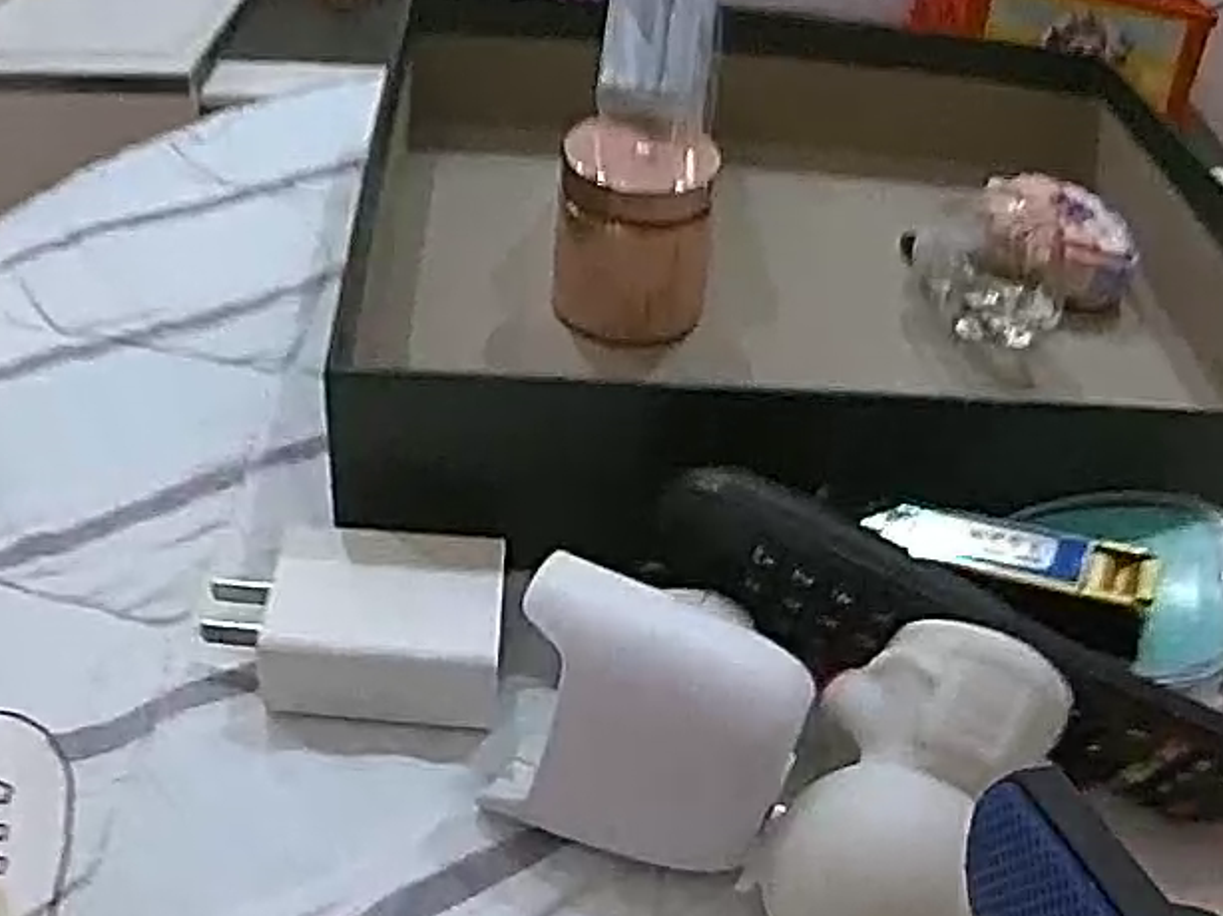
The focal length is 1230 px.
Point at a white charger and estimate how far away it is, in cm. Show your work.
Pixel: (381, 630)
Endpoints: (344, 720), (361, 530)
Size in pixels = sqrt((361 - 344)**2 + (720 - 530)**2) = 191 px
Real size ~ 4.2 cm
Depth = focal length * real size / size in pixels = 1230 * 4.2 / 191 = 27.0 cm
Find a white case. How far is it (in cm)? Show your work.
Pixel: (650, 739)
Endpoints: (552, 692), (789, 770)
Size in pixels = sqrt((789 - 552)**2 + (770 - 692)**2) = 250 px
Real size ~ 4.5 cm
Depth = focal length * real size / size in pixels = 1230 * 4.5 / 250 = 22.1 cm
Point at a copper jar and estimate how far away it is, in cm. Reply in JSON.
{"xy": [634, 235], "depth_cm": 33.0}
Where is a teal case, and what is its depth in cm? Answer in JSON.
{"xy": [1206, 602], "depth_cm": 23.4}
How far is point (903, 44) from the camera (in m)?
0.43
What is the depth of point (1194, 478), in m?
0.26
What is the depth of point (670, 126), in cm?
34.6
